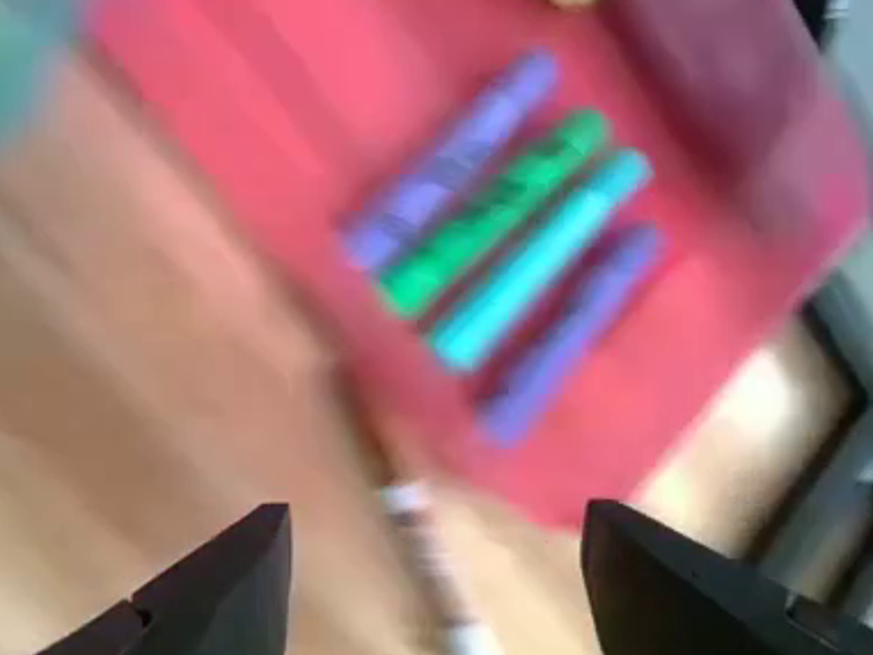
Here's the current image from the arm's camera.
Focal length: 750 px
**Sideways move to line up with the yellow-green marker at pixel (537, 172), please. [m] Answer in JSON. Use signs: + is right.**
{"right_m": 0.048}

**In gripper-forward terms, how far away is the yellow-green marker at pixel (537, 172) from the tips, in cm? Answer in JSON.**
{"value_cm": 18.5}

